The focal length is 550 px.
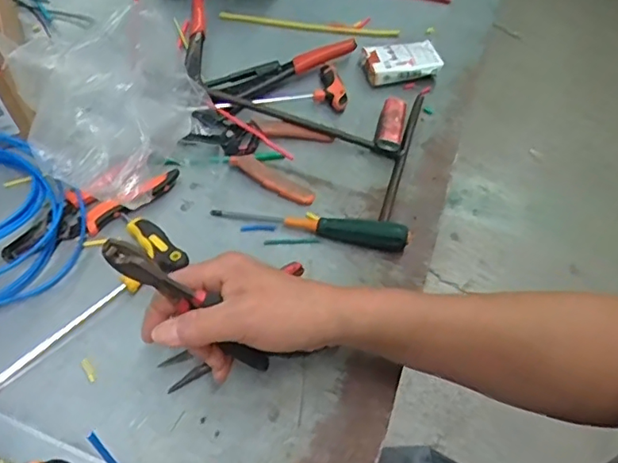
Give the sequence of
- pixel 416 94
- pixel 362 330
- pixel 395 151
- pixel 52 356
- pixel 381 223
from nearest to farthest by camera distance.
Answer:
pixel 362 330 < pixel 52 356 < pixel 381 223 < pixel 395 151 < pixel 416 94

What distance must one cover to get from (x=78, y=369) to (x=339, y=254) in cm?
24.7

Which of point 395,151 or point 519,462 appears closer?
point 395,151

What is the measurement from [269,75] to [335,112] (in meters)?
0.09

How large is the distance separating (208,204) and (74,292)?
14.9 centimetres

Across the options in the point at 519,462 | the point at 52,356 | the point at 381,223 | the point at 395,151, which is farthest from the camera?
the point at 519,462

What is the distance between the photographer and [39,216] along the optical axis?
51.8cm

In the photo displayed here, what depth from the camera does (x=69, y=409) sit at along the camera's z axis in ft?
1.43

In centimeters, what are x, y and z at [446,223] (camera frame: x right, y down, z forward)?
(32.8, -2.0, 132.6)

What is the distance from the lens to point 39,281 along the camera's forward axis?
0.49 m

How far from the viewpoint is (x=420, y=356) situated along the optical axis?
41.6 cm

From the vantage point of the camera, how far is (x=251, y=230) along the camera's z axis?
0.54 metres

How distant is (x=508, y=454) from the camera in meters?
1.01

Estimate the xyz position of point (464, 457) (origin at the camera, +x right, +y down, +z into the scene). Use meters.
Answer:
(0.293, 0.425, 1.043)

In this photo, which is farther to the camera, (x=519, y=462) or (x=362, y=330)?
(x=519, y=462)

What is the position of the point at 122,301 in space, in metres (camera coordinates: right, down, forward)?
(-0.162, 0.061, 0.480)

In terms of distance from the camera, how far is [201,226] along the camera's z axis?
0.54 metres

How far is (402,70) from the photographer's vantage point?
63.9cm

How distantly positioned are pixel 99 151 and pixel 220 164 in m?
0.12

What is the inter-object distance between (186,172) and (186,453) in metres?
0.27

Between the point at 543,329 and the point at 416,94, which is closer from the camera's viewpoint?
the point at 543,329

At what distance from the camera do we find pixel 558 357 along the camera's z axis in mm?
392

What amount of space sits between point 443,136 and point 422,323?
281 mm
